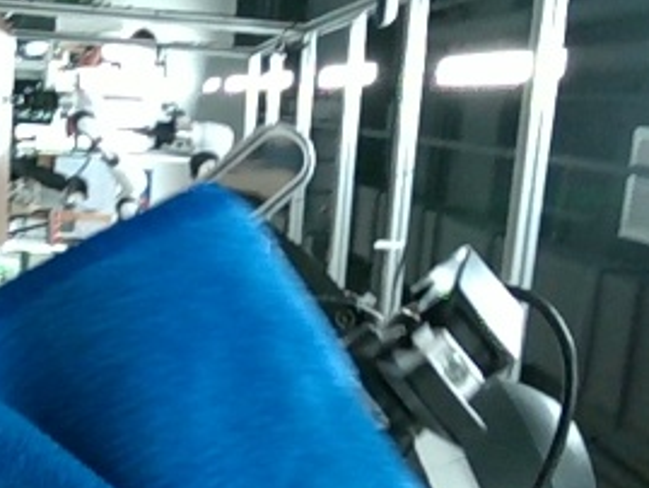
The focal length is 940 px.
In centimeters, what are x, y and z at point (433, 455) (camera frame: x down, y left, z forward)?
(9.2, -4.7, 41.0)

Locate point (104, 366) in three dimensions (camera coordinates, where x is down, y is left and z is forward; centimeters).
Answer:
(2.4, 4.3, 17.9)

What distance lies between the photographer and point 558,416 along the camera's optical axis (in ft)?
1.495

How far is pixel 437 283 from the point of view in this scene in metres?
0.430

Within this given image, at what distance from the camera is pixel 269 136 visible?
0.397 metres

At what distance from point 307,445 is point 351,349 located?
0.712 ft

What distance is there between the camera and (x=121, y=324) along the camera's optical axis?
0.184m

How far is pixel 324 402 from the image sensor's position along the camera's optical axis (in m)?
0.193

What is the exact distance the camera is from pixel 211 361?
18.8 cm

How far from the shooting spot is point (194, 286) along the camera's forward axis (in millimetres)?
193

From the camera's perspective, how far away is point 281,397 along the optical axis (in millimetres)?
190

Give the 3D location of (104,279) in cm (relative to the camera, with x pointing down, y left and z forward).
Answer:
(0.7, 4.5, 18.8)

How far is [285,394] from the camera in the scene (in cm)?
19.1
